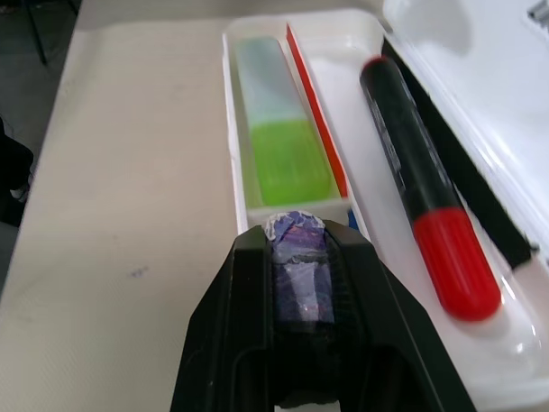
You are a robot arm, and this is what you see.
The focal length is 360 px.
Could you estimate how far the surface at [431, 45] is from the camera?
7.5 inches

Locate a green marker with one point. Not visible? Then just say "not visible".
[284, 151]

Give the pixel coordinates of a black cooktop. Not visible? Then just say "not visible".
not visible

